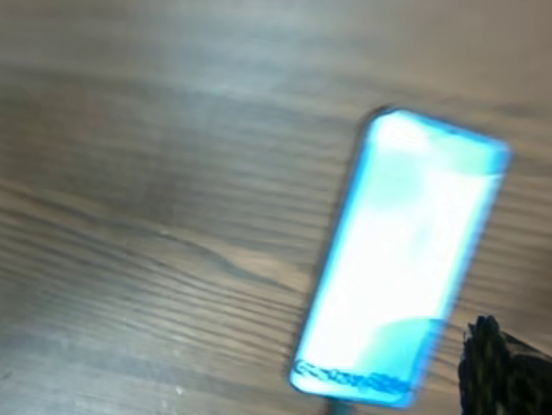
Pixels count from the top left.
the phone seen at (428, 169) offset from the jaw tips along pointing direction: 167 millimeters
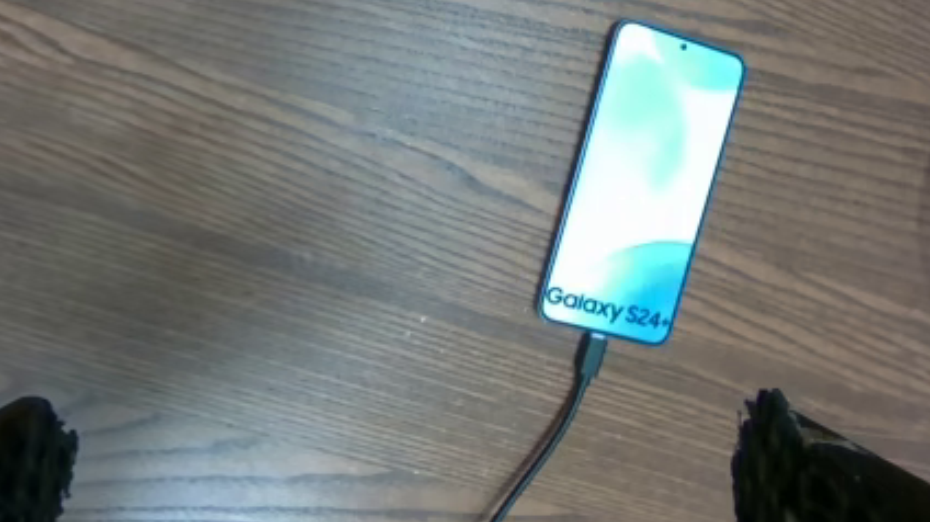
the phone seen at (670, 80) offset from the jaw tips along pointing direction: 278 millimeters
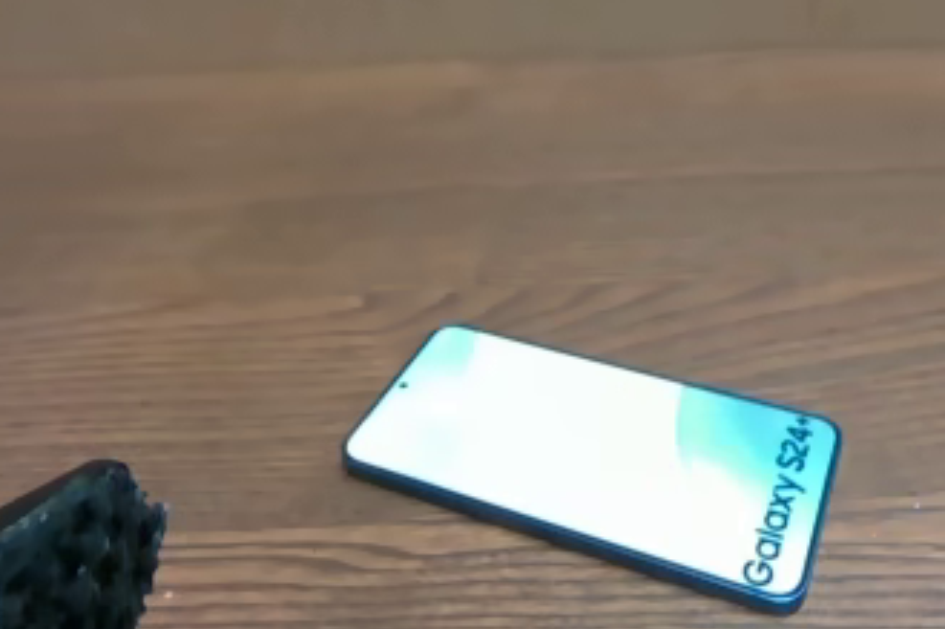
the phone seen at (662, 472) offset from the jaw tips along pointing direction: 157 millimeters
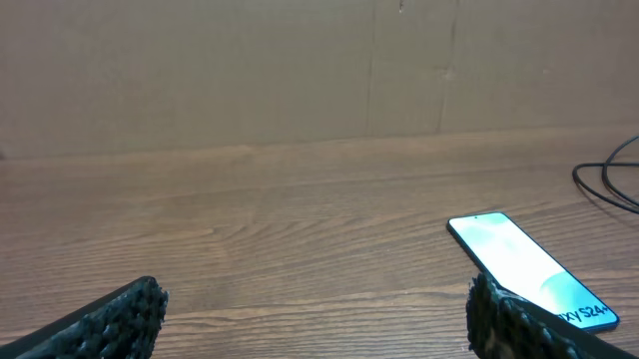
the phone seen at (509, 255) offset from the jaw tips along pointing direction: 194 millimeters
